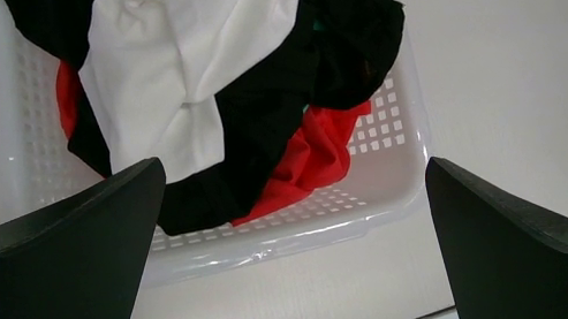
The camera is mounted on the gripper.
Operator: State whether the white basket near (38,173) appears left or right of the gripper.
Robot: left
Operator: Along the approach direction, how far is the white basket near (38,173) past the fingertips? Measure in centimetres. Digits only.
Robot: 5.5
